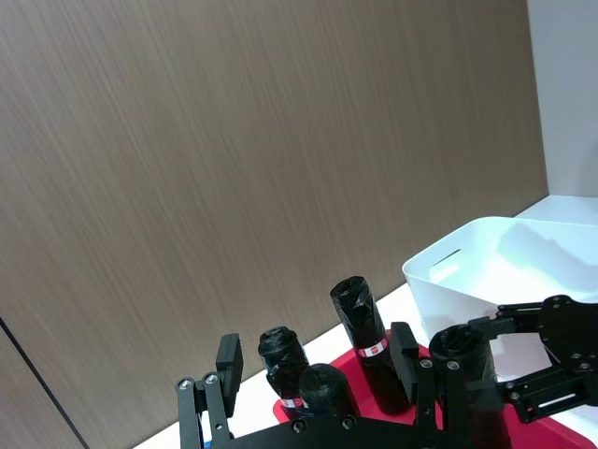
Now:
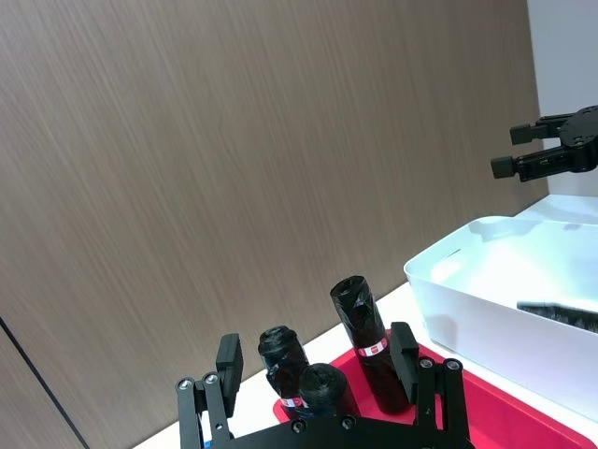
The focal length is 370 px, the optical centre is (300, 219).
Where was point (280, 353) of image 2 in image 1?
[280, 353]
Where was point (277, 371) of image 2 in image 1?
[277, 372]
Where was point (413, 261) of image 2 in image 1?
[412, 261]
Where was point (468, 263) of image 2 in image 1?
[468, 263]
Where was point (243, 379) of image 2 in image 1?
[243, 379]
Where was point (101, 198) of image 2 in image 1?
[101, 199]
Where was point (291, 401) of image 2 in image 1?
[291, 402]
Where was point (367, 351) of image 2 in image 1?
[367, 351]
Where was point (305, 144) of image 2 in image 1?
[305, 144]
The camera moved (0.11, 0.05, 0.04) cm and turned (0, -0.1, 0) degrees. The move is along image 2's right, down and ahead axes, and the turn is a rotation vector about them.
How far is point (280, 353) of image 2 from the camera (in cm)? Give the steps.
In image 1: (280, 353)
Lens distortion: small
With the camera's turn undone = (280, 353) rotated by (0, 0.1, 0) degrees = (281, 353)
Parallax in x = 281 - 280 = 1 px, too small to triangulate
Depth by eye ≈ 35.6 cm
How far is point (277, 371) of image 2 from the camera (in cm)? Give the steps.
In image 1: (277, 372)
Lens distortion: small
With the camera's turn undone = (277, 372) rotated by (0, 0.1, 0) degrees = (278, 372)
Parallax in x = 278 - 277 = 1 px, too small to triangulate
Depth by eye ≈ 35.0 cm
